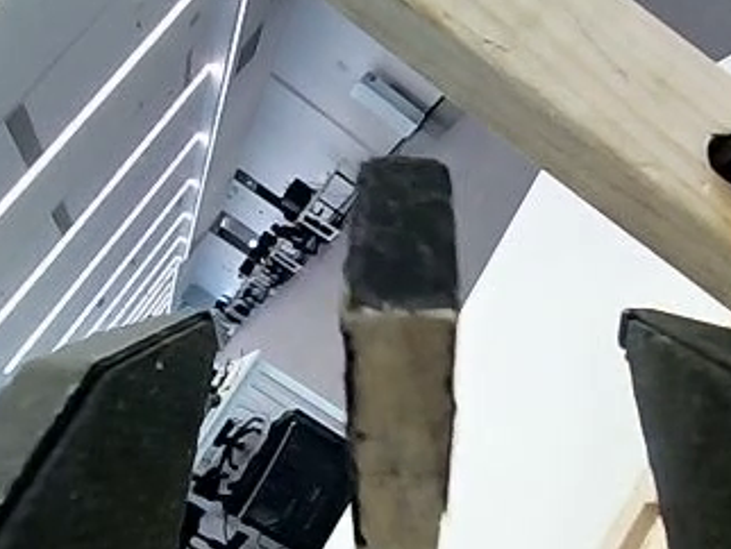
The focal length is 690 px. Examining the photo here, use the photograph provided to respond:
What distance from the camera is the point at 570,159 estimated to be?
0.446ft

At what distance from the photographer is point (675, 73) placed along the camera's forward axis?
13.5cm

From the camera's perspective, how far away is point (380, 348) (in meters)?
0.07

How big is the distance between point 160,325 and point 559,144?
0.276 feet

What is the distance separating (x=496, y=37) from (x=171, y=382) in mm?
88

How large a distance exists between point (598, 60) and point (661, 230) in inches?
1.42

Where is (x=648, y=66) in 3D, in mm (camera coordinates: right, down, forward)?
(57, -42, 135)

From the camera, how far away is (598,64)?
5.26 inches

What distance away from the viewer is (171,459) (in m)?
0.09

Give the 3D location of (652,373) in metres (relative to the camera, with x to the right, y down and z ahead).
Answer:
(0.039, 0.013, 0.090)

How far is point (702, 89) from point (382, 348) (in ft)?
0.35

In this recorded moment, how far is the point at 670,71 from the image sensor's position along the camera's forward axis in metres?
0.14

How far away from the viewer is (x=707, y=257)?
0.434 feet

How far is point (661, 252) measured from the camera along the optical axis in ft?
0.46

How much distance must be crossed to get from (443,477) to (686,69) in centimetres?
10.4

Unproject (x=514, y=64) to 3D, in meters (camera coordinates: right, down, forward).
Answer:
(0.029, -0.040, 0.131)

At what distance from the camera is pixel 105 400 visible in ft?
0.24
